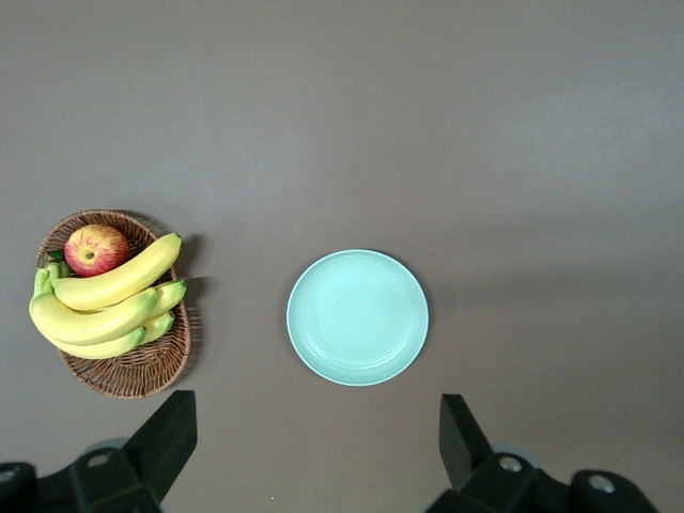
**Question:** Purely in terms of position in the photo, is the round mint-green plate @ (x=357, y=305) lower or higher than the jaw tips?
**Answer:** higher

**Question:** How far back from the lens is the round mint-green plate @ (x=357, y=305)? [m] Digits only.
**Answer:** 0.600

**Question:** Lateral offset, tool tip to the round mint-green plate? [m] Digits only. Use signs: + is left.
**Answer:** -0.027

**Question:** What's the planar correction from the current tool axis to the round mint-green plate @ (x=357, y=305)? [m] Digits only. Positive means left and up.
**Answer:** -0.027, -0.040

